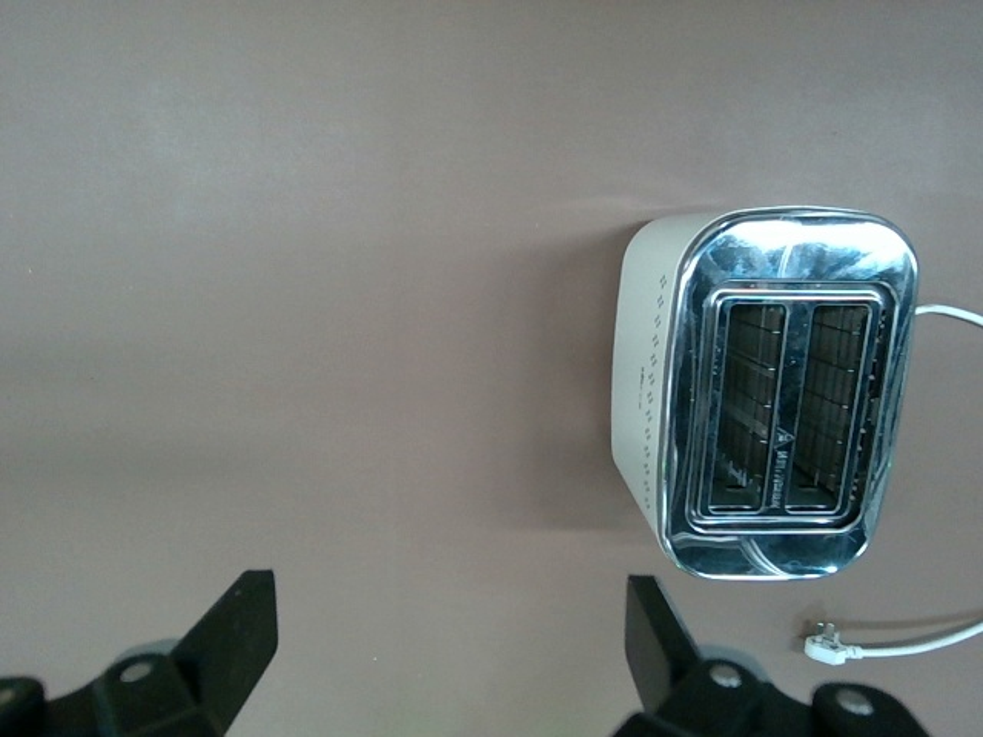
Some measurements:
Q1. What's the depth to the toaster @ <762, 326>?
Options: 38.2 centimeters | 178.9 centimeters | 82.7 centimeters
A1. 38.2 centimeters

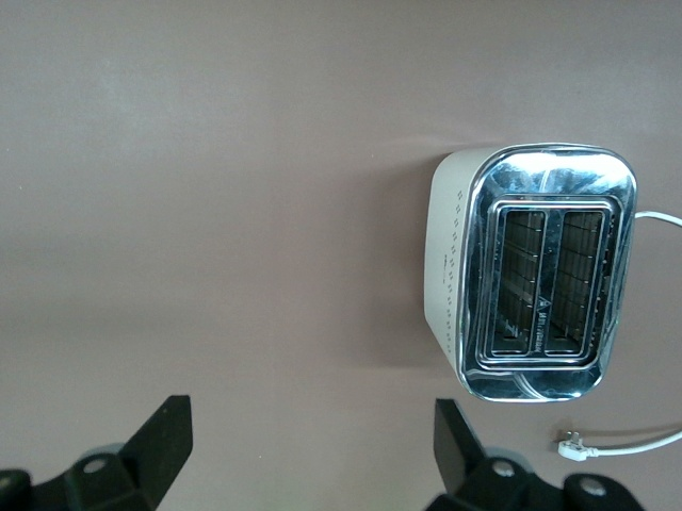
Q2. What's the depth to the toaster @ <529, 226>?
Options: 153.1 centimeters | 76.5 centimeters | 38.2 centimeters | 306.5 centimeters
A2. 38.2 centimeters

